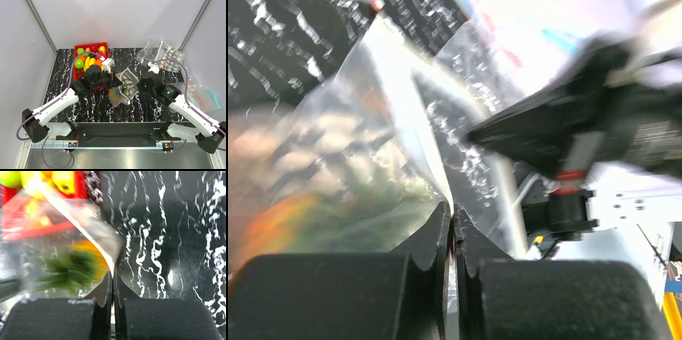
Estimate depth: pixel column 321, row 89. A rough figure will do. Reply in plain English.
Answer:
I'd estimate 398 mm.
pixel column 554, row 45 further from lens than pixel column 481, row 203
(Y/N)
Answer:
Y.
hey which is further back, pixel column 247, row 201 or pixel column 623, row 140
Reply in plain English.
Answer:
Pixel column 247, row 201 is farther.
What's the depth to pixel column 531, row 215? A rough figure will do. Reply in plain English.
Answer:
Depth: 530 mm.
Depth estimate for pixel column 620, row 26, please. A rough figure will do. Reply in plain English.
Answer:
Roughly 531 mm.
Can you measure pixel column 247, row 201 to pixel column 623, row 140? A rough figure will do. Reply in plain English.
Answer:
Best guess: 366 mm.
Pixel column 321, row 89 is how far from pixel column 481, row 203? A rough figure will do. Reply in plain English.
Answer:
Somewhere around 323 mm.
